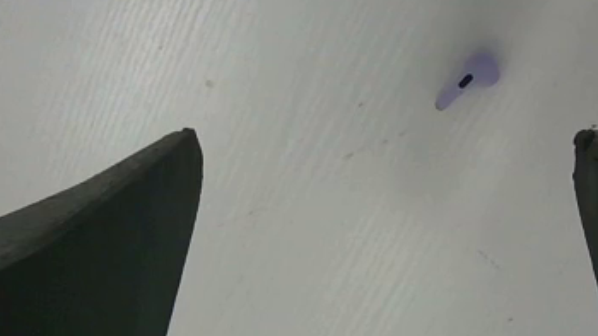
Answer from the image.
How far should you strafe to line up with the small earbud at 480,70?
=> Right: 4.1 cm
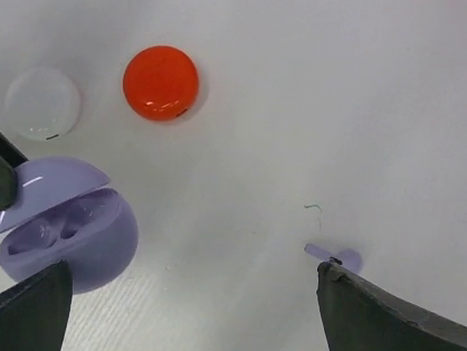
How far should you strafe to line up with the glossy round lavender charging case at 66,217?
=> Left: 4.3 cm
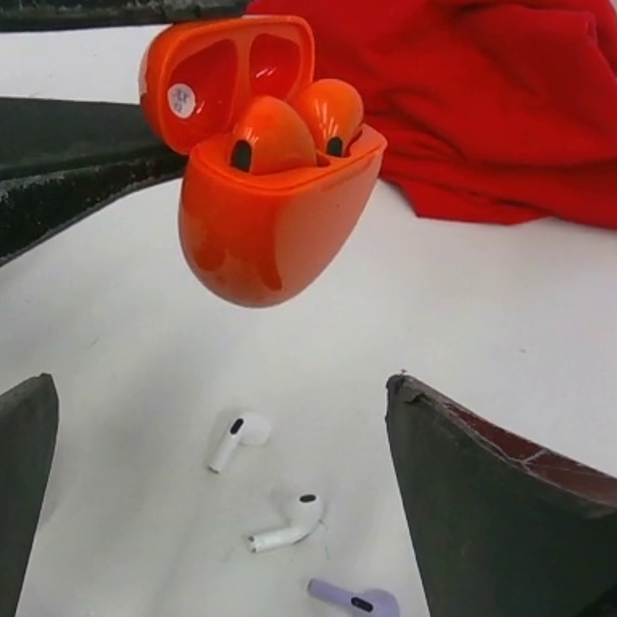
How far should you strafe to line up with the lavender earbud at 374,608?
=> Right: 5.5 cm
